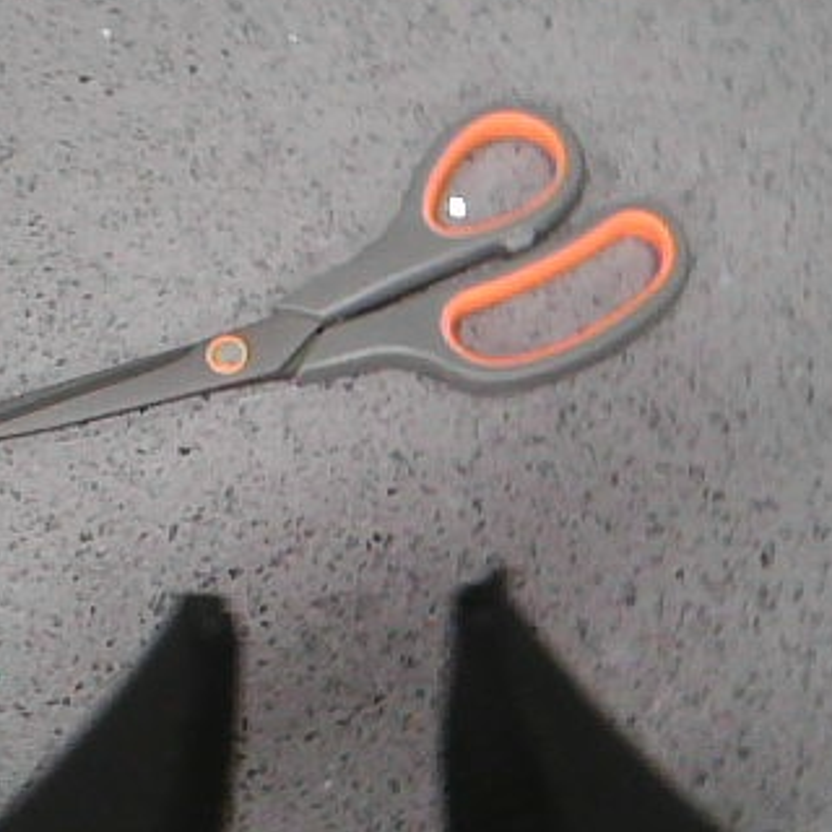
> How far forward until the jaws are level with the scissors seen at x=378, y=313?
21.3 centimetres.
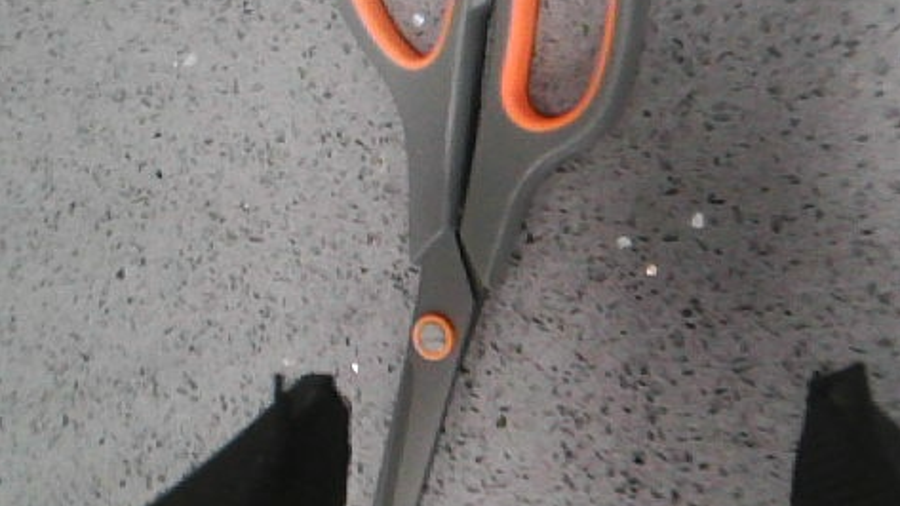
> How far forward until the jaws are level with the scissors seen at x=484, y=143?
10.4 centimetres.
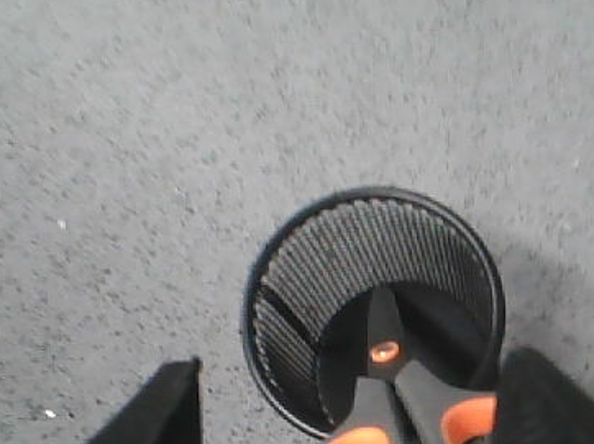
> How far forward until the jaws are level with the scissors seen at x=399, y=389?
10.3 centimetres.
